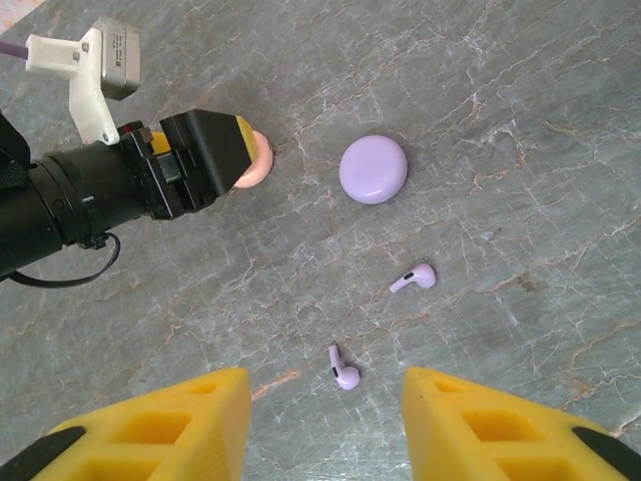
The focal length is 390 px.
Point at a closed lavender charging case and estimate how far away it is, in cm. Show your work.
Position in the image: (373, 168)
Opposite edges: (339, 169), (407, 169)
Size in pixels = 407 - 339 = 68 px
True size ≈ 4.9 cm
Depth = focal length × true size / size in pixels = 390 × 4.9 / 68 = 28.1 cm
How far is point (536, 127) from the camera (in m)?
0.250
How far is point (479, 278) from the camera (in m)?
0.255
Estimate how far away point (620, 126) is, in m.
0.230
